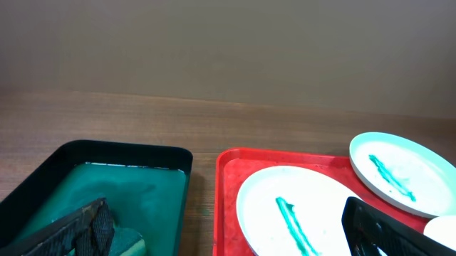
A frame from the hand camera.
how much further does the gripper need to advance to be level with the plate at pixel [288, 195]
Measure in centimeters. -> 19.1 cm.
Where does the plate at pixel [288, 195] sit laterally compared with the fingertips? Measure in centimeters. -> 8.9 cm right.
